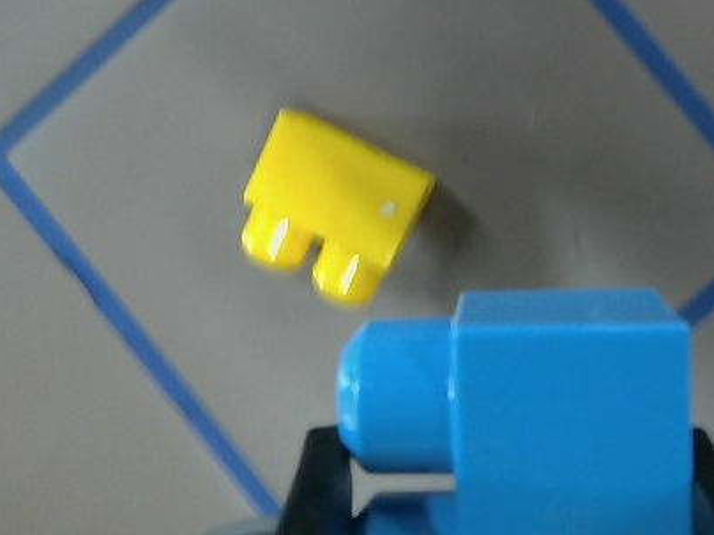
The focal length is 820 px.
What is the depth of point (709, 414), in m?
0.33
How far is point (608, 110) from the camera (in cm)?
33.2
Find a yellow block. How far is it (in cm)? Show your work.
Location: (324, 186)
Opposite edges: (255, 173), (400, 246)
Span in the image = √((400 - 255)² + (246 - 173)²) = 162 px
True span ≈ 6.5 cm
Distance = focal length · true span / span in the image = 820 · 6.5 / 162 = 32.9 cm
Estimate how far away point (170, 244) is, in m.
0.35
